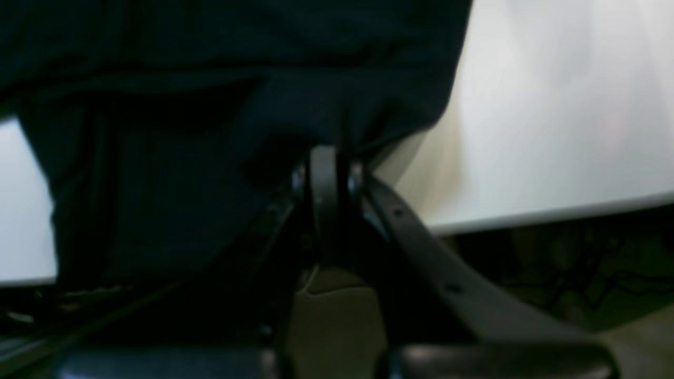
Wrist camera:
- What is the depth value of the surface at (622,81)? I need it in m.
= 0.206
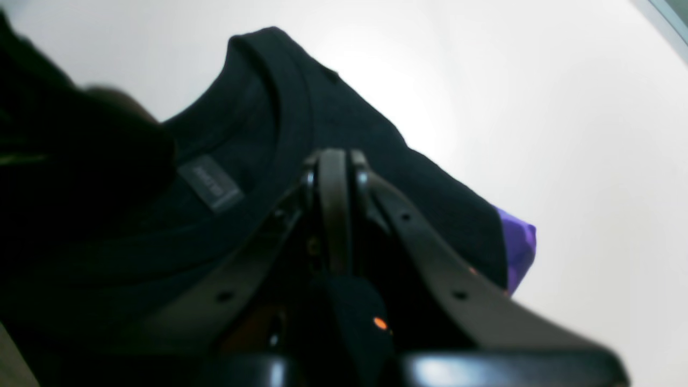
- What is the depth value of the surface at (401,157)? I need it in m.
= 0.165
